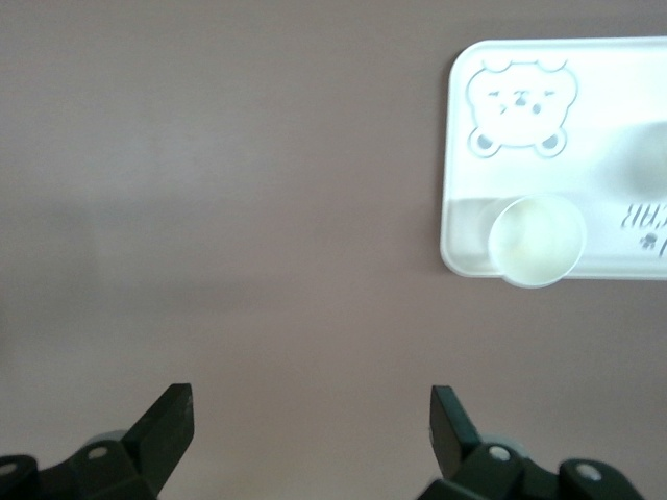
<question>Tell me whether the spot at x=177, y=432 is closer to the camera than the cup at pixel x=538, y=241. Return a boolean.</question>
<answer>true</answer>
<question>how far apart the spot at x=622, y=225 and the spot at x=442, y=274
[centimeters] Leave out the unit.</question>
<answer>18.4</answer>
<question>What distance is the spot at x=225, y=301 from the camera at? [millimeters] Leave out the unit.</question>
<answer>449</answer>
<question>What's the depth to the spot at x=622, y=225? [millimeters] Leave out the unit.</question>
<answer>401</answer>
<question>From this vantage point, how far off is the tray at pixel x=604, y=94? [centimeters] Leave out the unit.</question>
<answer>37.7</answer>
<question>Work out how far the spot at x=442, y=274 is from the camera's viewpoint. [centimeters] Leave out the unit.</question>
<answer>42.6</answer>
